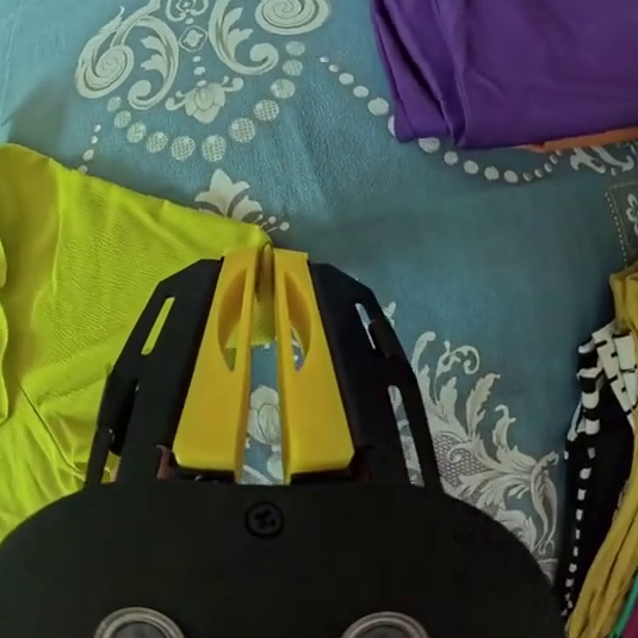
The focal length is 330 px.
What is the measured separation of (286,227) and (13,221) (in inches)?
11.78

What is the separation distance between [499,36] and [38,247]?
1.503 feet

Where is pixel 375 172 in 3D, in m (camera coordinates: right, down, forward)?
(0.050, -0.121, 0.263)

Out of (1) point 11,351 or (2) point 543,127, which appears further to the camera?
(1) point 11,351

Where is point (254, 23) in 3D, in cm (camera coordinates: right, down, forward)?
(-5.8, -31.3, 26.1)

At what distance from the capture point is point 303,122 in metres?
0.263

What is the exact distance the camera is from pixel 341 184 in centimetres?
26.2

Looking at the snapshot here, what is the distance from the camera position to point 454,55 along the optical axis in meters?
0.196

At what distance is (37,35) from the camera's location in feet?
0.825

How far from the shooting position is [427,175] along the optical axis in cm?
26.3

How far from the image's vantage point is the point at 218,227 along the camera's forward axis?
0.257 meters

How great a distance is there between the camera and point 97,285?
247mm

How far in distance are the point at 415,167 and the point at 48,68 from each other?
478 millimetres

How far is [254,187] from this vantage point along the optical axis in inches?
10.35

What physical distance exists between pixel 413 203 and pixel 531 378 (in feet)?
0.595

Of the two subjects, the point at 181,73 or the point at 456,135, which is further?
the point at 181,73

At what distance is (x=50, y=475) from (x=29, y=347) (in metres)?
0.142

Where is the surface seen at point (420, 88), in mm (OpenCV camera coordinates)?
(91, -183, 228)

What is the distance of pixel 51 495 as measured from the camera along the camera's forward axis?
26.2 cm

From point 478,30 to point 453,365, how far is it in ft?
0.883
